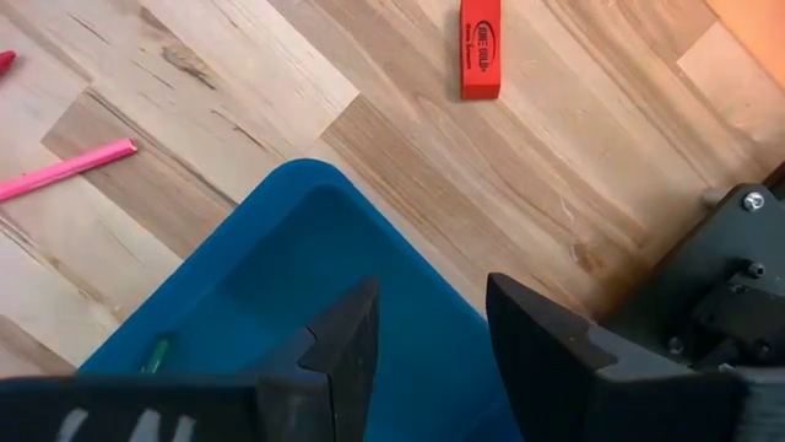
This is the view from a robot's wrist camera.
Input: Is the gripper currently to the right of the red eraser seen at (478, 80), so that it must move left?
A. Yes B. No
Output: B
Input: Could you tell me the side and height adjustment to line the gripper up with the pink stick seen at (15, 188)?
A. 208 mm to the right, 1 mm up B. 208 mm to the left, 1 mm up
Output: B
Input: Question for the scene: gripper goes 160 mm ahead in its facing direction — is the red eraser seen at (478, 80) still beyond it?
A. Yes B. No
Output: B
